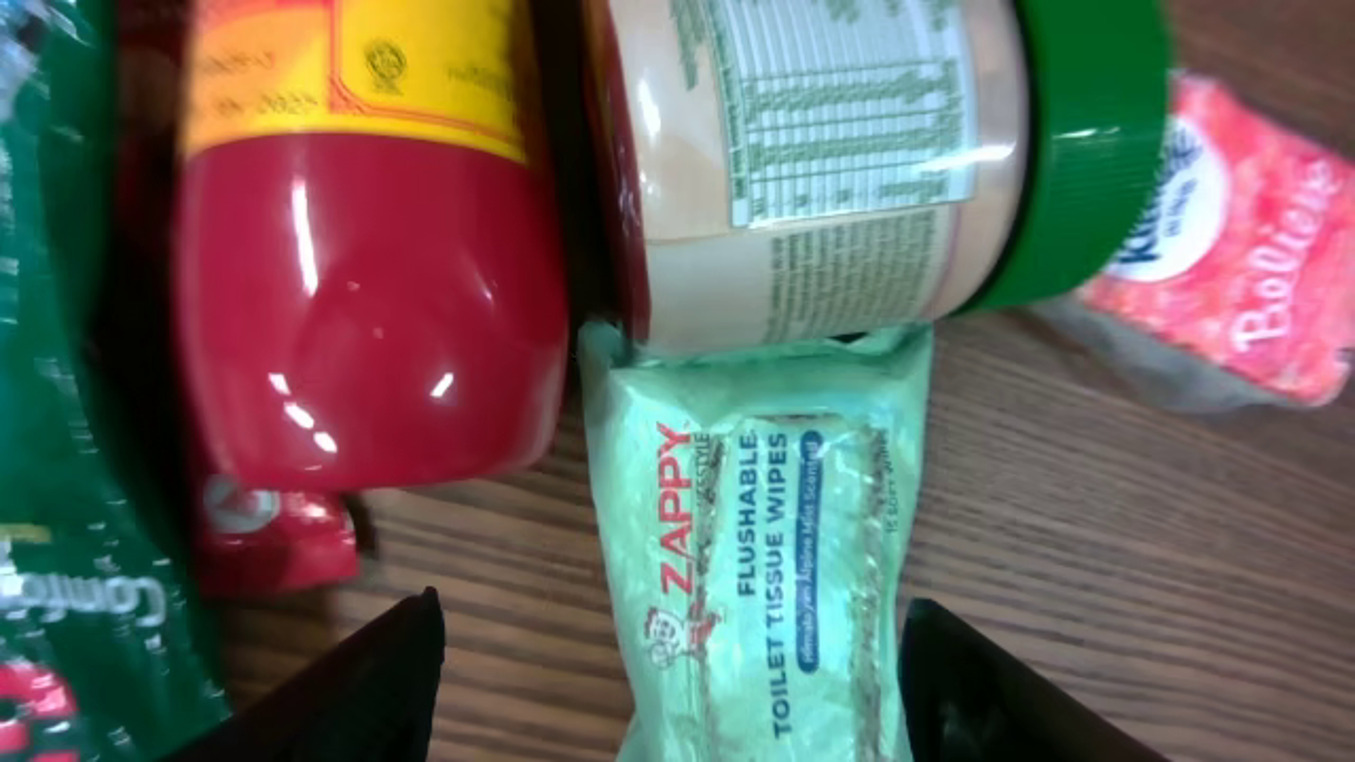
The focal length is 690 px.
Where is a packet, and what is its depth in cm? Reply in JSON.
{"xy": [754, 445], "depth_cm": 13.2}
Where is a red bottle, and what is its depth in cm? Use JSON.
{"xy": [373, 320], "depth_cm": 9.8}
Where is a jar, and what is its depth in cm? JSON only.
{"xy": [881, 155], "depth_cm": 9.6}
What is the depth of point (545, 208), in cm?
11.3
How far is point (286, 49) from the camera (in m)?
0.096
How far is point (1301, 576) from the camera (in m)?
0.190
